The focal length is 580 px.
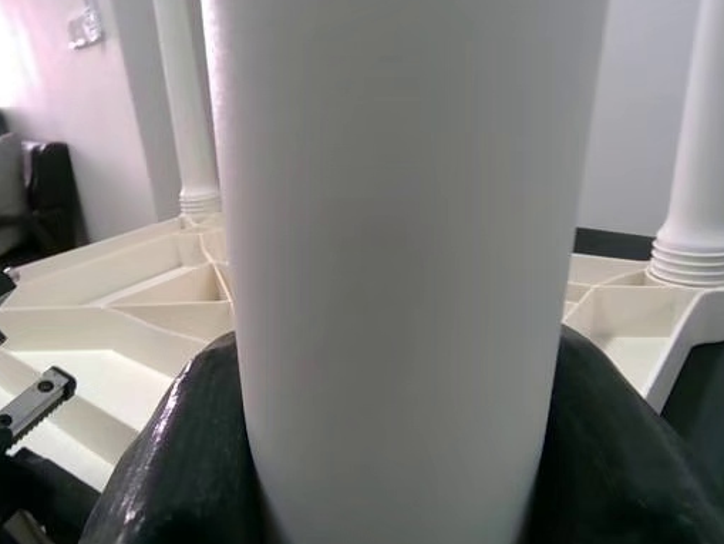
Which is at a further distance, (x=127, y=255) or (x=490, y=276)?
(x=127, y=255)

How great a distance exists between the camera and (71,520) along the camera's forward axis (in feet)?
0.627

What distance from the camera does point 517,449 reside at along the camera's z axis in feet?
0.195

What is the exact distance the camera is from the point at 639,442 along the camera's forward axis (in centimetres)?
5.8

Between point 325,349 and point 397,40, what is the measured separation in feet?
0.095

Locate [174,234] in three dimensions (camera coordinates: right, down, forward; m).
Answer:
(-0.204, -0.041, 0.610)

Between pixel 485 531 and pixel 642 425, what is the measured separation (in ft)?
0.065

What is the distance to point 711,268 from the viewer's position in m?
0.342

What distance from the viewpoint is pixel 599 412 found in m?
0.062

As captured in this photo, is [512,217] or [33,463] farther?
[33,463]

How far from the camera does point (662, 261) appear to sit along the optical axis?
34.6 centimetres

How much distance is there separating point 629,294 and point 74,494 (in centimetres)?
31.2

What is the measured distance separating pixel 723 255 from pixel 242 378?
357 mm

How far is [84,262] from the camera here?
1.742ft

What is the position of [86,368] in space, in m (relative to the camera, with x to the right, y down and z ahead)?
(-0.180, 0.063, 0.361)

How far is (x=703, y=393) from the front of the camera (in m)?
0.347

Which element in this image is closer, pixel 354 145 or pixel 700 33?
pixel 354 145
